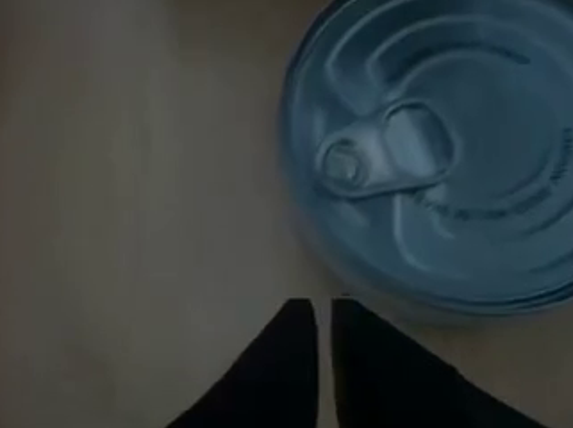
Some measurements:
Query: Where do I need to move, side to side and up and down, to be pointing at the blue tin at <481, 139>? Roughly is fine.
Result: You'd go 4 cm to the right and 3 cm up.
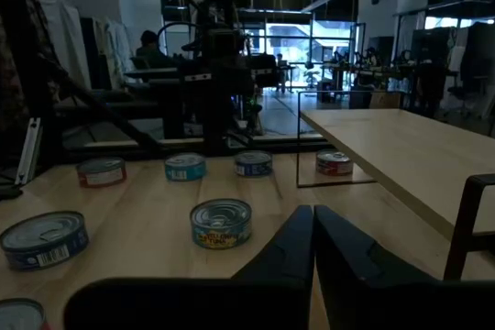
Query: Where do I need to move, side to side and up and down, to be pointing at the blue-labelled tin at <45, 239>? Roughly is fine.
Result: You'd go 29 cm to the left and 15 cm down.
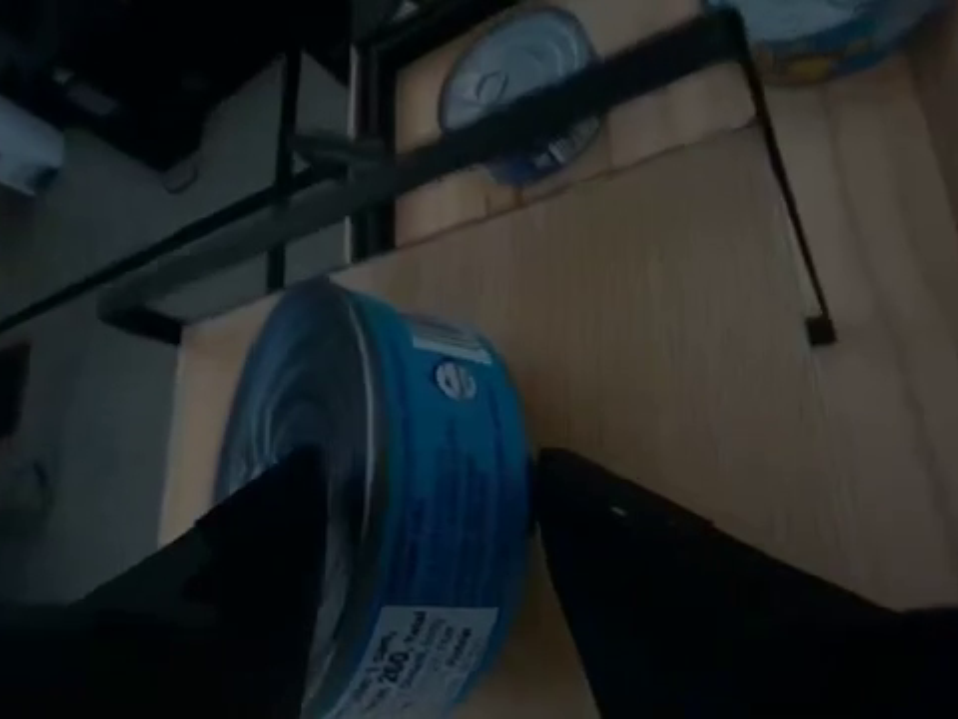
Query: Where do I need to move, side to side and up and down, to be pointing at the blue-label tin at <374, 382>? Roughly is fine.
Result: You'd go 1 cm to the left and 2 cm up.
